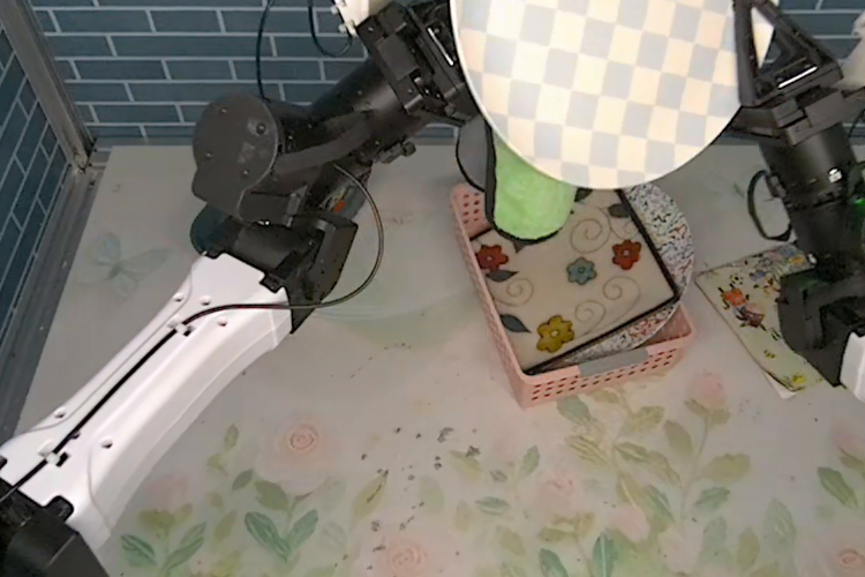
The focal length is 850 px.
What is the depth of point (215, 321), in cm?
50.7
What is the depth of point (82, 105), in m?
1.218
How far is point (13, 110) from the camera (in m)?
1.099
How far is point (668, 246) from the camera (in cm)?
99.9
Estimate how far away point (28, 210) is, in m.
1.143
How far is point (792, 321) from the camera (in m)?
0.615
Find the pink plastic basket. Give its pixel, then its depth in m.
(644, 346), 0.941 m
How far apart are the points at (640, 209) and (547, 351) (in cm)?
21.1
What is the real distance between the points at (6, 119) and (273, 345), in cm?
73.0
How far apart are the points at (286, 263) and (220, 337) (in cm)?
6.3
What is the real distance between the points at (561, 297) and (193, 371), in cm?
60.3
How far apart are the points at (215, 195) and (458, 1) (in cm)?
17.6
